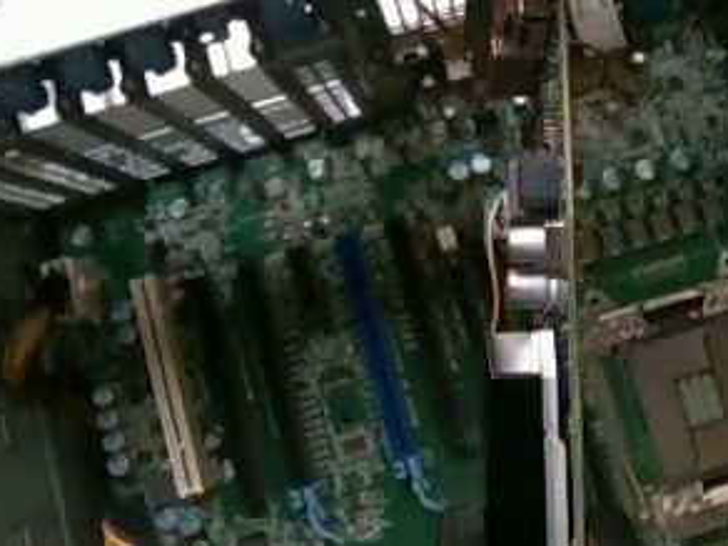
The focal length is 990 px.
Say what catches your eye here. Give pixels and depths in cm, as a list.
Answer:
- CPU socket [701, 407]: 37.6 cm
- gpu [532, 385]: 12.8 cm

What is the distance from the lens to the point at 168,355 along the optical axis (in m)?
0.40

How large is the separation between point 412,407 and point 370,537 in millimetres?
52

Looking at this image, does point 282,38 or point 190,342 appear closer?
point 282,38

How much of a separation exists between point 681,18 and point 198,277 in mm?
223

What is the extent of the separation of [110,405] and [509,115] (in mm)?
196

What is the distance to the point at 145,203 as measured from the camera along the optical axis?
0.41m

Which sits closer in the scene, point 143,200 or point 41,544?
point 41,544

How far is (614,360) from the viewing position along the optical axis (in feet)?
1.25

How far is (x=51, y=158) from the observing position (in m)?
0.34

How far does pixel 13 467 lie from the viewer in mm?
357

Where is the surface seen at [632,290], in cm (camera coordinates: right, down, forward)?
(10.6, 0.7, 38.3)

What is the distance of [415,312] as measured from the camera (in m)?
0.39

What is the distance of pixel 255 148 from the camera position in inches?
15.80

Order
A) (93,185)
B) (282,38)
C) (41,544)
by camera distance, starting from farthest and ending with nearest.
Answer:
(93,185), (41,544), (282,38)

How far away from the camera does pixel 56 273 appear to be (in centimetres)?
37.4

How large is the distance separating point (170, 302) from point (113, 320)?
27 mm

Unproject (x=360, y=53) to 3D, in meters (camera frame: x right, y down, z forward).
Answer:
(-0.001, -0.075, 0.331)
